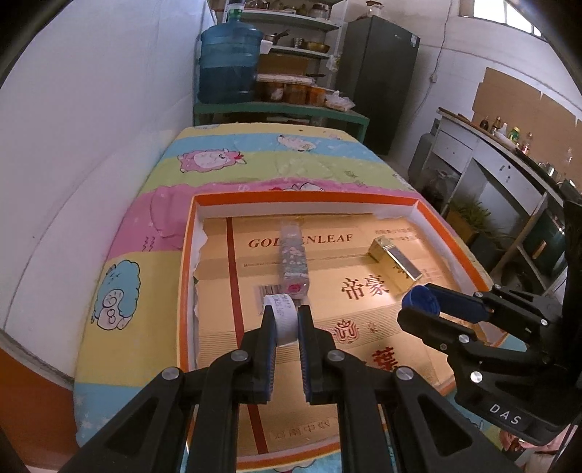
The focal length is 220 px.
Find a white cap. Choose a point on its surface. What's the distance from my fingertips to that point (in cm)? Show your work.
Where the fingertips would meet: pixel (287, 312), depth ≈ 13.1 cm
White cap: pixel (284, 320), depth ≈ 11.2 cm
Ahead = object depth - fingertip depth = 11.2 - 13.1 = -1.9 cm
Right of the fingertips ≈ -0.2 cm
Down from the fingertips ≈ 0.0 cm
Straight-line distance = √(ahead² + right² + down²) = √((-1.9)² + (-0.2)² + 0.0²) = 1.9 cm
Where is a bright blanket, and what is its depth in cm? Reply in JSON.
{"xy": [232, 170], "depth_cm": 32.2}
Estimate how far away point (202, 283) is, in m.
0.168
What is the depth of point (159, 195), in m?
0.257
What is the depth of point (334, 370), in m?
0.074
